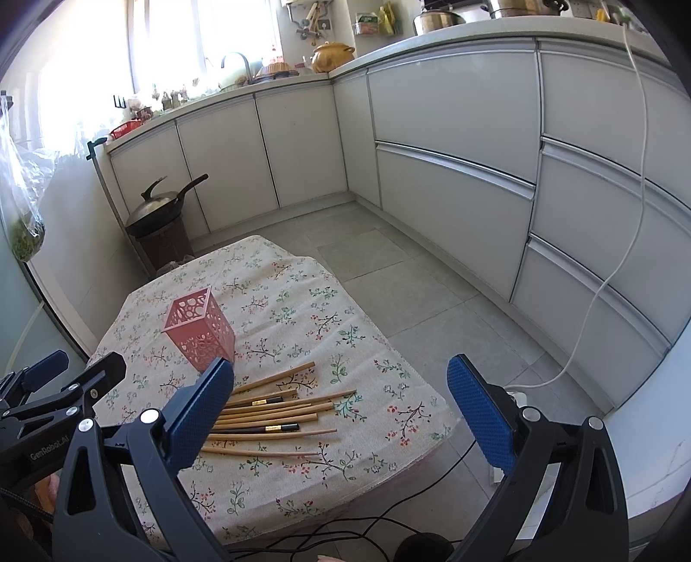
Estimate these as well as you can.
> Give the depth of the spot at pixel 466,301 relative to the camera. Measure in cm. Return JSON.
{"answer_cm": 77.4}
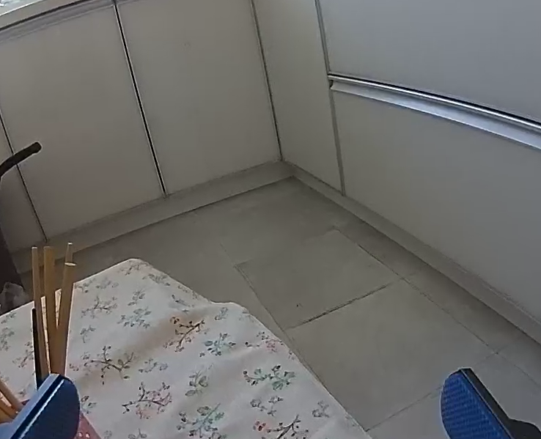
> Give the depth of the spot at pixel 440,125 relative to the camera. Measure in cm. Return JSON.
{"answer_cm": 74.9}
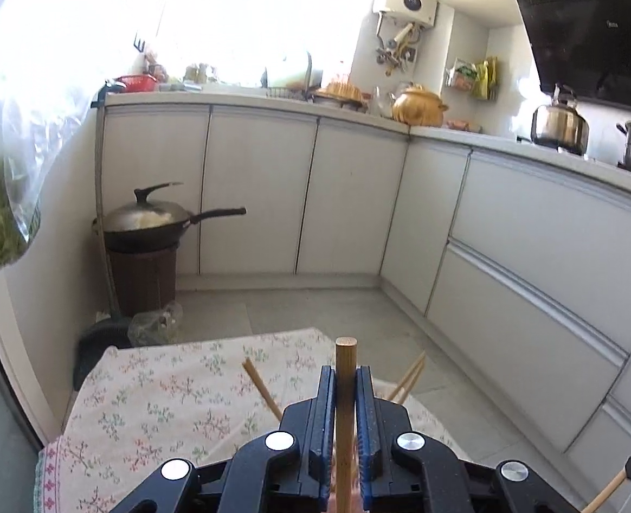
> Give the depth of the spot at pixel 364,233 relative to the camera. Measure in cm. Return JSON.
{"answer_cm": 145.5}
